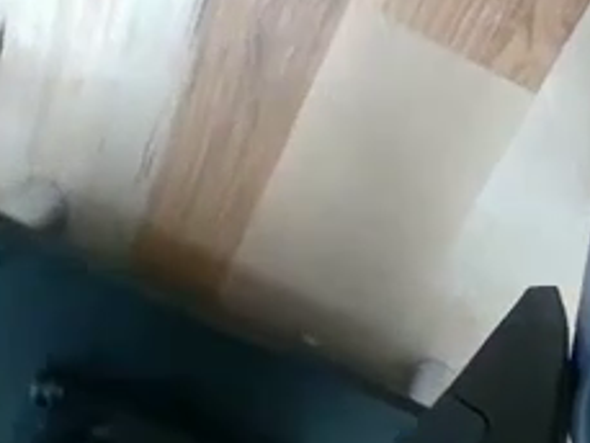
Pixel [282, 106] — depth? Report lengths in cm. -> Maybe 19.6 cm.
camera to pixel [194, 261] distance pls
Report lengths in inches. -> Somewhere near 8.8 in.
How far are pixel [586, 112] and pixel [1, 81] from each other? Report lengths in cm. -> Around 13.5 cm.
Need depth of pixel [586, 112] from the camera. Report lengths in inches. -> Looks like 6.9 in.
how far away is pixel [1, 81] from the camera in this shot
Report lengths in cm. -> Close to 21.3 cm.
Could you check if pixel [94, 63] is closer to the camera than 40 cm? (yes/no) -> yes
